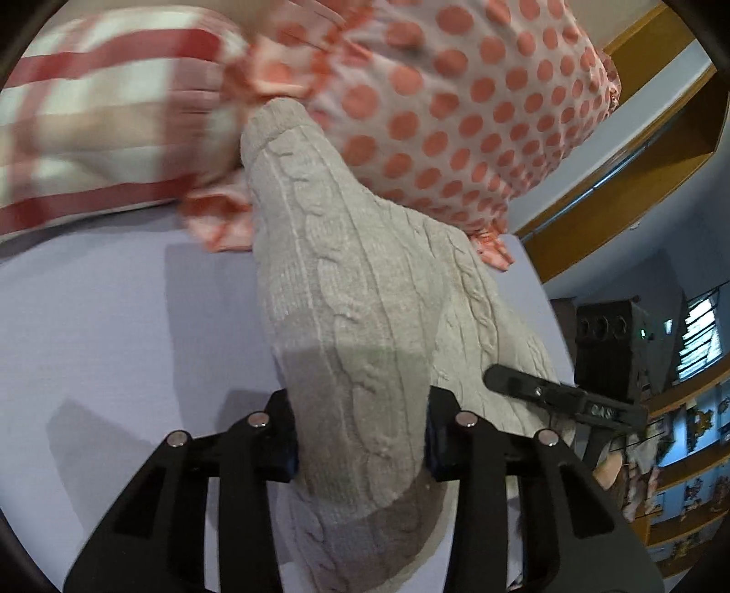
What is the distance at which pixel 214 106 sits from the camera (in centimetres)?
12.9

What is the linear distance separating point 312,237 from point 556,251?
1800 mm

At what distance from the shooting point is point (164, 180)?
14.6cm

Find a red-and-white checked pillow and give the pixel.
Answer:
(100, 119)

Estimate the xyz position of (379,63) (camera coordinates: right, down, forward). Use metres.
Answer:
(0.012, -0.173, 0.151)

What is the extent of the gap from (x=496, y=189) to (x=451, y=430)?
0.34 m

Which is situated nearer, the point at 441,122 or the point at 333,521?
the point at 333,521

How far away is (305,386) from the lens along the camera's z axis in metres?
0.07

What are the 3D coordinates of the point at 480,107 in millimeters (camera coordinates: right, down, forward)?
(107, -177, 197)

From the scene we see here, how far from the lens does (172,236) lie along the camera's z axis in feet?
0.57

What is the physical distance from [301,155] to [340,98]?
0.390ft

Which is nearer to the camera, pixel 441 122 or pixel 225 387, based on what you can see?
pixel 225 387

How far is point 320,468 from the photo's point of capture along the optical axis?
6.9cm

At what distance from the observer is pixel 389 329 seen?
0.243ft

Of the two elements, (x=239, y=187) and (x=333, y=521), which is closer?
(x=333, y=521)

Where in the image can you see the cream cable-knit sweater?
(365, 319)

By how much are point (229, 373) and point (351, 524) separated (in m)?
0.13

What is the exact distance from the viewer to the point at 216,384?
154 mm

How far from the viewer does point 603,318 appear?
0.18 metres
